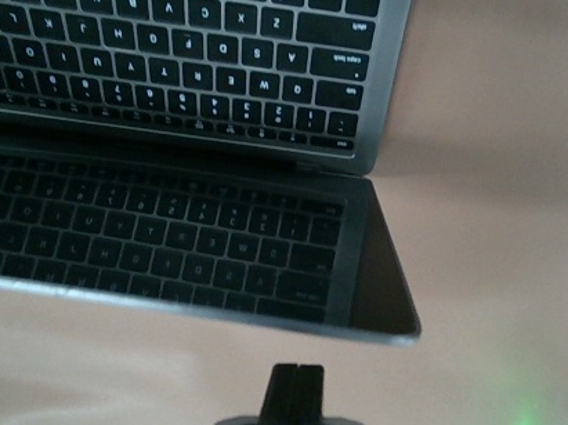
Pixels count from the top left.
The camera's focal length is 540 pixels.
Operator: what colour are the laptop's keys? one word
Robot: black
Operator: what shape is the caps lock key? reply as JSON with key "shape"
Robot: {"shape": "rectangle"}
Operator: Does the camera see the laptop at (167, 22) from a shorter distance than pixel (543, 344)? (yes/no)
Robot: Yes
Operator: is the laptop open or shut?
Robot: open
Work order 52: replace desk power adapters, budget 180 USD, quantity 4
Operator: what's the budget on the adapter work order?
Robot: 180 USD
